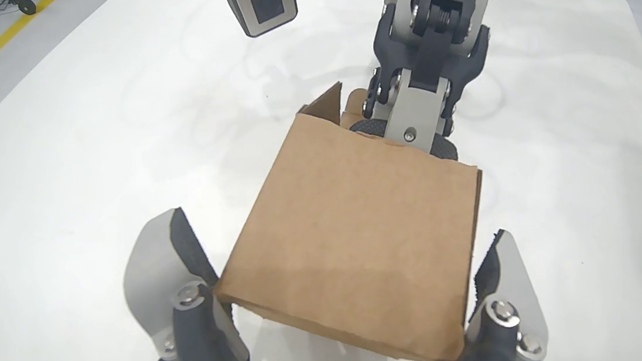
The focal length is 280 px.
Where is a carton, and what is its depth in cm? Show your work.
Position in the image: (366, 208)
Edges: (264, 182), (469, 270)
Apparent size = sqrt((469 - 264)**2 + (270 - 182)**2) = 223 px
Actual size ~ 8.3 cm
Distance = focal length * actual size / apparent size = 280 * 8.3 / 223 = 10.4 cm
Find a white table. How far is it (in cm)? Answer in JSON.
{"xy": [109, 149], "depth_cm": 19.6}
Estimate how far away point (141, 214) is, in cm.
18.0
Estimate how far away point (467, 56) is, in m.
0.122
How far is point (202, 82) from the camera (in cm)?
22.9
